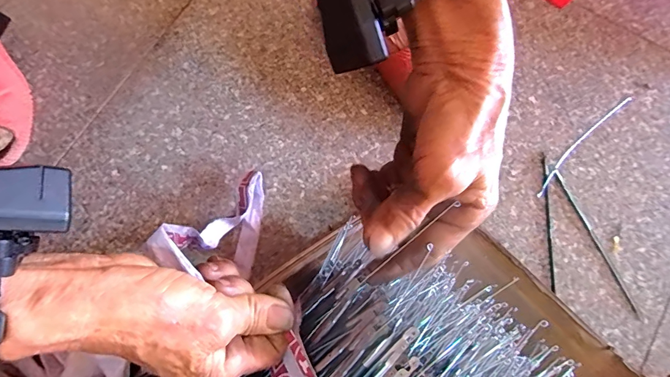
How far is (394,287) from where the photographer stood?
243 mm

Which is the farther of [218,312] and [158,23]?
[158,23]

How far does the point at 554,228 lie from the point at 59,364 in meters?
0.491

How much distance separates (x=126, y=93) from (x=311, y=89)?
203mm

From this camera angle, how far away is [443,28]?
0.207m

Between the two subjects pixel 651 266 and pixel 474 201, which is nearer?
pixel 474 201

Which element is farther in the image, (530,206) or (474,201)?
(530,206)

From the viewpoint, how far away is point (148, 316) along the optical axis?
190 millimetres

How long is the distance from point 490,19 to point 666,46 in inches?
16.69

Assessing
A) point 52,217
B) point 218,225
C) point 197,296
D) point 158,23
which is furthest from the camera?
point 158,23

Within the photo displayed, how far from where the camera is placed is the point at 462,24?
20.2 cm

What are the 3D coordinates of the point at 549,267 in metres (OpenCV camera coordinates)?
(0.219, 0.081, 0.407)

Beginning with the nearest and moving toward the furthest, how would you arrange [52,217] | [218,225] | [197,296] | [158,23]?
1. [52,217]
2. [197,296]
3. [218,225]
4. [158,23]

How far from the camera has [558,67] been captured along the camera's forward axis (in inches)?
18.13

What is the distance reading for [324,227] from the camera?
16.15 inches

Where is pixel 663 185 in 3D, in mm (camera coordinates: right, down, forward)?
(358, -4, 433)

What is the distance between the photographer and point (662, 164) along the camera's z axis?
0.439 m

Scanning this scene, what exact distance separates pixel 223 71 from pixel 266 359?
32.5cm

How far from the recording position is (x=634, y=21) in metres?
0.475

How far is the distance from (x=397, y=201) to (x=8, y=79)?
0.436 metres

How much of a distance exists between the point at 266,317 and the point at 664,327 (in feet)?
1.347

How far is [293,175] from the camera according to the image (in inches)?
16.62

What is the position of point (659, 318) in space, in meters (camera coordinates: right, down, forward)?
(0.329, 0.132, 0.403)
